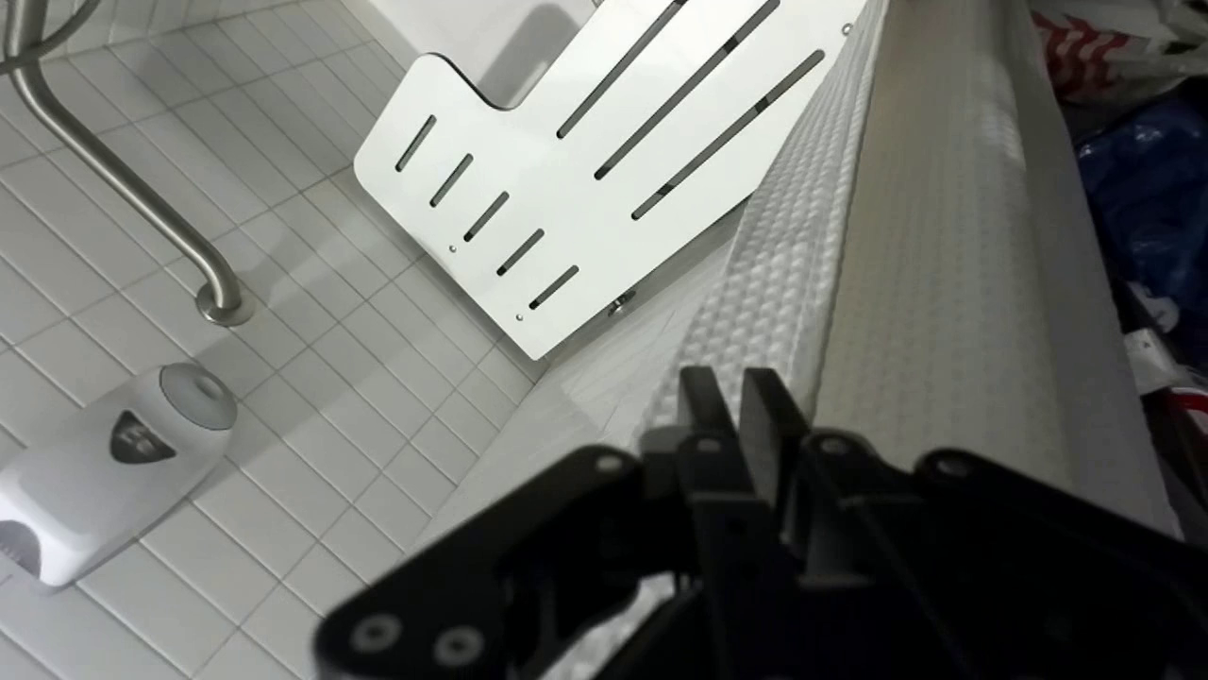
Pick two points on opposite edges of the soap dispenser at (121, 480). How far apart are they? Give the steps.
Real span ≈ 15.4 cm
Opposite edges: (74, 413), (153, 526)
Span in the image = √((153 − 74)² + (526 − 413)²) = 138 px
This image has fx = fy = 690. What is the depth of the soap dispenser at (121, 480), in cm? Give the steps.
Depth = focal length × real span ÷ span in the image = 690 × 15.4 ÷ 138 = 77.0 cm
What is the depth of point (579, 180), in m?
1.15
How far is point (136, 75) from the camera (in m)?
1.16
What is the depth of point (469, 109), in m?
1.16
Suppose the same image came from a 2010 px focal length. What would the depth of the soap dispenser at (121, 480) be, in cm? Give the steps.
Depth = focal length × real span ÷ span in the image = 2010 × 15.4 ÷ 138 = 224.3 cm
